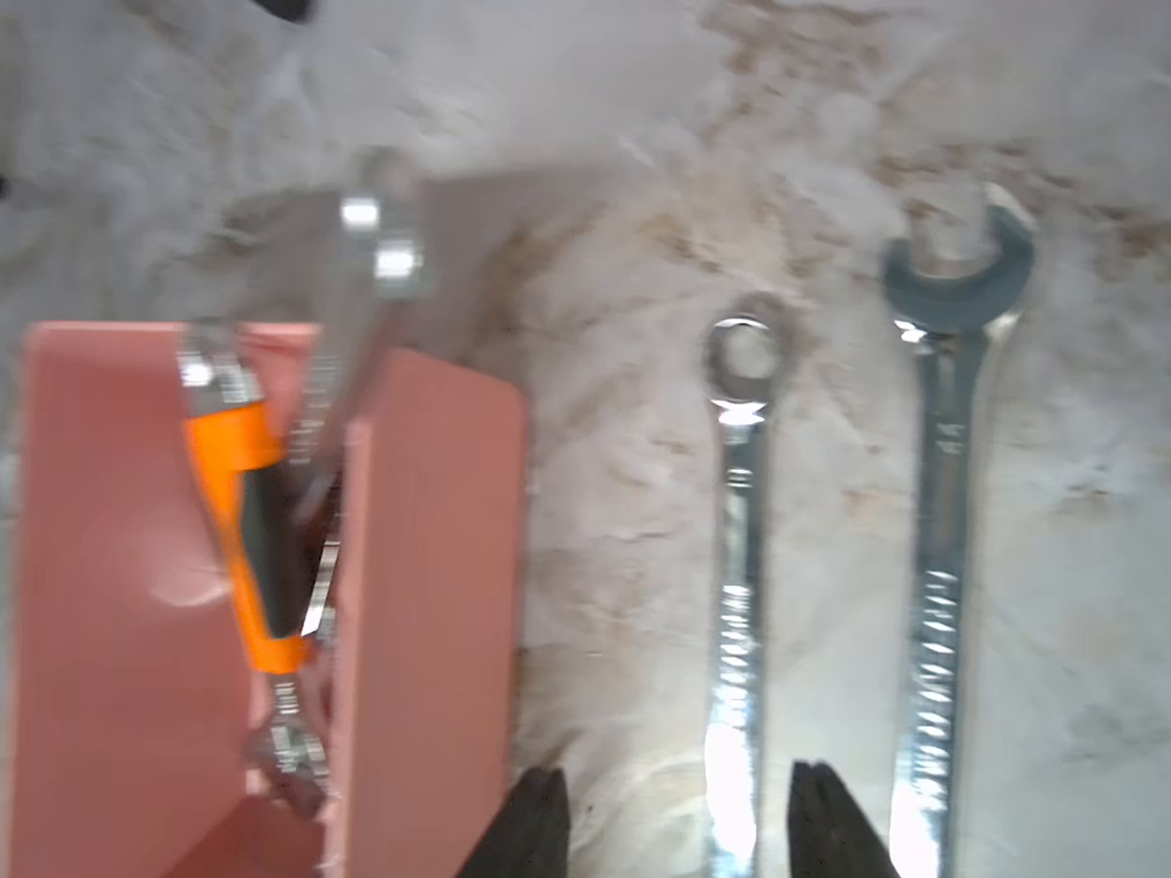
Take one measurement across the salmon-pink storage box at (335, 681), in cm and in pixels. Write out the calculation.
Real size ≈ 16.8 cm
Edge pixels: (11, 662), (510, 692)
Size in pixels = √((510 − 11)² + (692 − 662)²) = 500 px
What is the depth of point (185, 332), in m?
0.182
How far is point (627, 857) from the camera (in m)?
0.226
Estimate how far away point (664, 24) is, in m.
0.224
